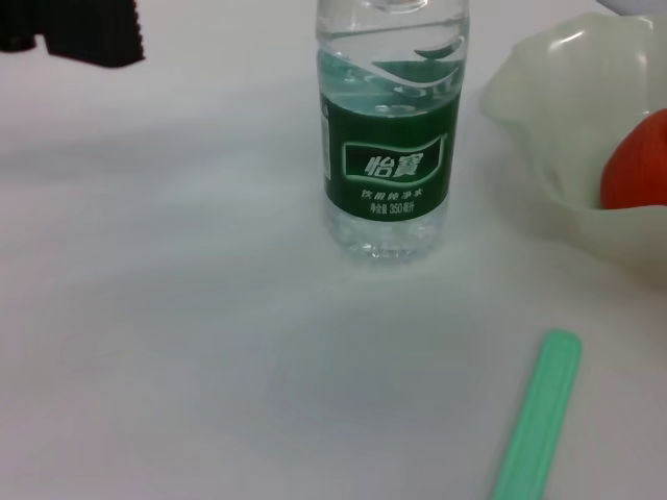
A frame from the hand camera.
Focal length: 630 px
Prompt: i need the depth for pixel 413,205
(Unit: millimeters)
Response: 274

Prompt: Tell me: pixel 378,22 or pixel 389,278, which is nearer the camera?
Response: pixel 378,22

Prompt: Please determine how far apart pixel 413,205 and pixel 438,409 are. (Unit: millimeters)
Response: 87

Prompt: Which of pixel 474,373 and pixel 60,271 is at the greater distance from the camera?
Response: pixel 60,271

Prompt: What's the as-the-crow-flies distance from pixel 177,422 to pixel 474,373 in millimeters?
Response: 117

Prompt: Tell me the distance from the viewpoint to pixel 177,422. (Unit: millimeters)
Response: 240

